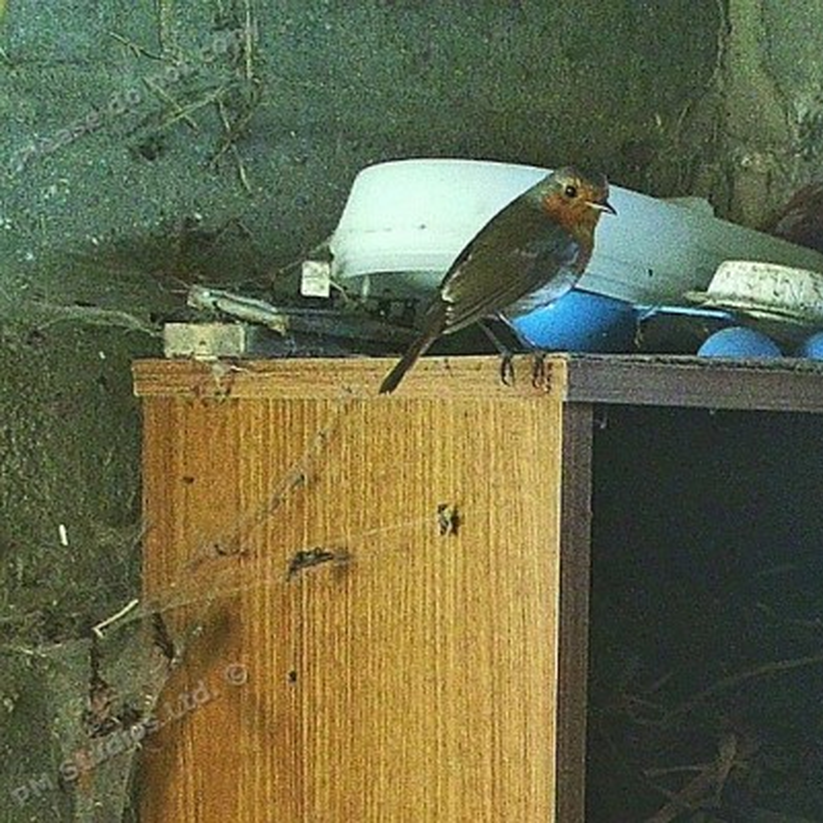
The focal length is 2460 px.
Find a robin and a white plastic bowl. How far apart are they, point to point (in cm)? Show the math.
Robin: pixel (515, 260), depth ≈ 105.3 cm
White plastic bowl: pixel (468, 194), depth ≈ 114.8 cm
Difference across the image ≈ 4.5 cm
Depth difference = 114.8 − 105.3 = 9.5 cm
Total distance = √(difference across the image² + depth difference²) = √(4.5² + 9.5²) = 10.5 cm
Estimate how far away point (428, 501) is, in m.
1.051
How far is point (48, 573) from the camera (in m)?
1.266
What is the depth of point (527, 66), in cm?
144.4
